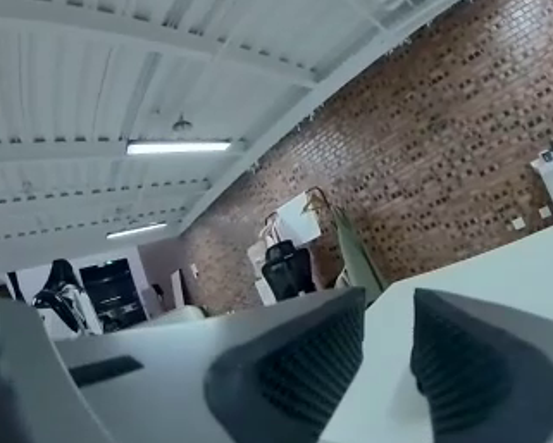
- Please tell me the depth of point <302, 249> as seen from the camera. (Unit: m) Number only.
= 2.56
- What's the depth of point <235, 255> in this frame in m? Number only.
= 4.82
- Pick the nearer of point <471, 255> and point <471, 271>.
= point <471, 271>
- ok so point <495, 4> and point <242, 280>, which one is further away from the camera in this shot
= point <242, 280>
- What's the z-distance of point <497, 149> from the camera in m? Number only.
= 1.49
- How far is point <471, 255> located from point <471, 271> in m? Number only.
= 1.80
